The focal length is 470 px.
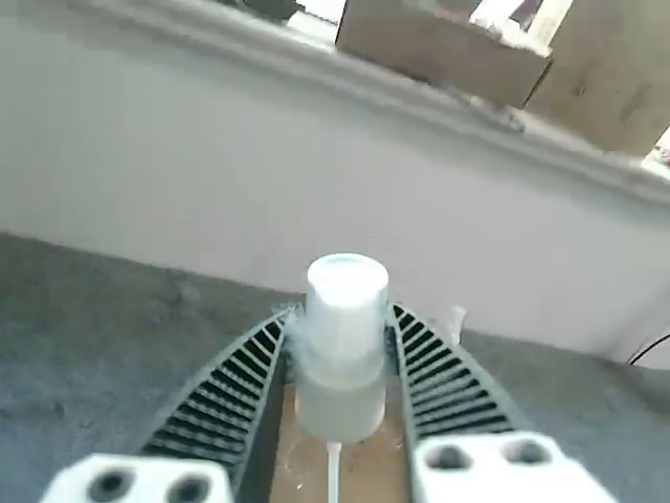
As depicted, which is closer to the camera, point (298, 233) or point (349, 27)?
point (349, 27)

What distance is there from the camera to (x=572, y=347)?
0.67 metres

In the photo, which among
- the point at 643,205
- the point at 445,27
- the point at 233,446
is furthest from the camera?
the point at 643,205

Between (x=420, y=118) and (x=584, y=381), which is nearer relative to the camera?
(x=420, y=118)

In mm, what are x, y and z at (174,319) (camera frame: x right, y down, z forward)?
(-157, 66, 463)

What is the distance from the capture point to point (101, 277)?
1.569 feet

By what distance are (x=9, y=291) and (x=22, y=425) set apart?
146 mm

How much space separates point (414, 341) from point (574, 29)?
469 millimetres

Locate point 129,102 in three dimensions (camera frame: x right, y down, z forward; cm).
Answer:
(-18.7, -13.5, 43.2)

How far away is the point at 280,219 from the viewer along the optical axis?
20.10 inches

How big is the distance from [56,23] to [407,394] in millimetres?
445

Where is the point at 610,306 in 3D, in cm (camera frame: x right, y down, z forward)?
(37.0, 7.4, 63.6)

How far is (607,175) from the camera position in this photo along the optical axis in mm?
519

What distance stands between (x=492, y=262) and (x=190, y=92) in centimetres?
38.8

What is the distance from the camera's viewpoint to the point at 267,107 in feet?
1.48

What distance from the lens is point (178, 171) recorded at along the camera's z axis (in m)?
0.47

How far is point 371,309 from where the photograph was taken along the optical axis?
0.386 feet

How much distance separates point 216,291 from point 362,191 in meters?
0.19

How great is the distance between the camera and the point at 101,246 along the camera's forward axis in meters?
0.50

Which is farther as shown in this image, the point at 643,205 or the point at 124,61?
the point at 643,205

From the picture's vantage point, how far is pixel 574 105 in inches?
19.58

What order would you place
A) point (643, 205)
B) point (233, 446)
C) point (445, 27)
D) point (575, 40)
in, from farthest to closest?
point (643, 205), point (575, 40), point (445, 27), point (233, 446)

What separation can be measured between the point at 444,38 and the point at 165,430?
41.2 cm
